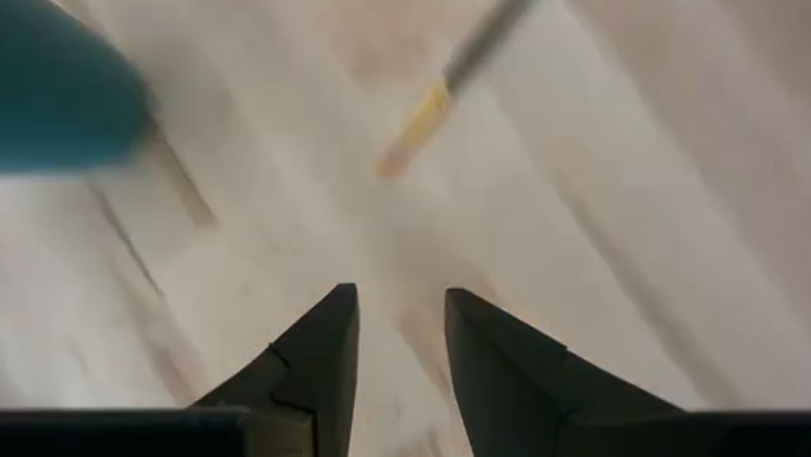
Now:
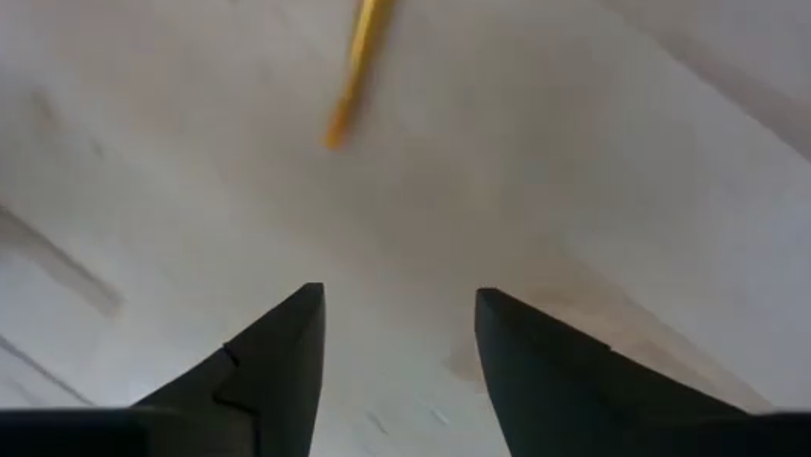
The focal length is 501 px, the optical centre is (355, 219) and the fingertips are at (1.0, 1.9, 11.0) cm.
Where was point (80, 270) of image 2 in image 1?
[198, 197]
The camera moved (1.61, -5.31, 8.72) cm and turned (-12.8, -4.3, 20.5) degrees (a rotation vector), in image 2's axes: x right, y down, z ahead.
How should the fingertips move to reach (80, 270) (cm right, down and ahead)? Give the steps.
In image 1: (198, 197)
Lens distortion: small
Without the rotation = (198, 197) rotated by (12.8, 4.3, -20.5) degrees = (217, 137)
Parallax in x = 217 - 80 = 137 px
Pixels from centre = 217 - 355 = -138 px
Depth = (focal length × move right - pixels from centre × move ahead) / parallax = (501 × 1.61 - (-138) × 8.72) / 137 = (806.61 - (-1203.36)) / 137 = 2009.97 / 137 = 14.7 cm
Right of the camera = (x - centre x) × depth / focal length = (80 - 355) × 14.7 / 501 = -8.1 cm
Down from the camera = (y - centre y) × depth / focal length = (270 - 219) × 14.7 / 501 = 1.5 cm
From the fingertips = (right, down, depth) - fingertips = (-8.1, 1.5, 14.7) - (1.0, 1.9, 11.0) = (-9.1, -0.4, 3.7) cm
Between the fingers? no
